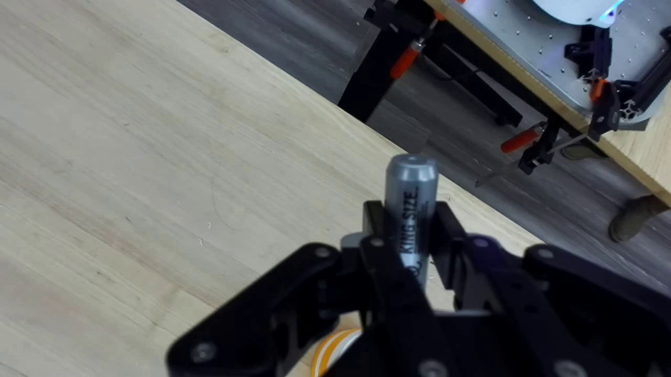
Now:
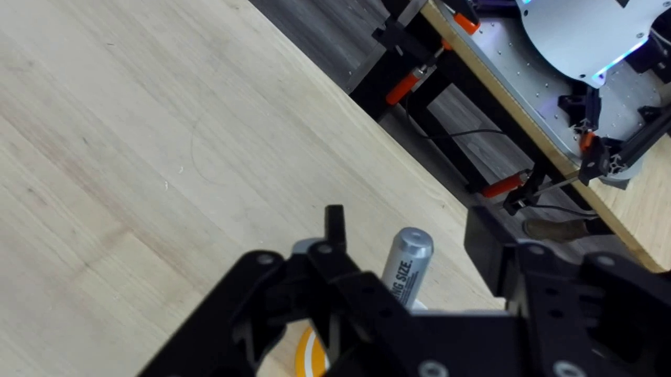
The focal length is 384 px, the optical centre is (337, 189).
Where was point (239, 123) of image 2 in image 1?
[250, 167]
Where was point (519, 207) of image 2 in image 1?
[534, 166]
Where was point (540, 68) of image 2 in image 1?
[542, 19]
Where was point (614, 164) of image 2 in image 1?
[628, 109]
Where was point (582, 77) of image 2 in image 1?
[588, 21]
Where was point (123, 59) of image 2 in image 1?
[140, 136]
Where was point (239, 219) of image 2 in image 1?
[266, 257]
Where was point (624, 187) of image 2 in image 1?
[643, 128]
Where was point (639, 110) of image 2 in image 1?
[662, 33]
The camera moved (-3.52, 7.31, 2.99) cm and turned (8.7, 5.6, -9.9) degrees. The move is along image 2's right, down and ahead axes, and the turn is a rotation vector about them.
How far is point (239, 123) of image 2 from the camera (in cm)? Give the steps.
Match in image 1: (250, 167)
Lens distortion: small
Without the rotation = (250, 167) rotated by (-8.7, -5.6, 9.9) degrees = (210, 207)
Shift in y = 207 - 123 = 84 px
Pixels from centre = 207 - 189 = 18 px
Depth = (focal length × move down - pixels from centre × move ahead) / shift = (384 × 7.31 - 18 × 2.99) / 84 = (2807.04 - 53.82) / 84 = 2753.22 / 84 = 32.8 cm
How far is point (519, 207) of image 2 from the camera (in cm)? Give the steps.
Match in image 1: (534, 166)
Lens distortion: small
Without the rotation = (534, 166) rotated by (-8.7, -5.6, 9.9) degrees = (486, 254)
Shift in y = 254 - 207 = 47 px
Pixels from centre = 254 - 189 = 65 px
Depth = (focal length × move down - pixels from centre × move ahead) / shift = (384 × 7.31 - 65 × 2.99) / 47 = (2807.04 - 194.35) / 47 = 2612.69 / 47 = 55.6 cm
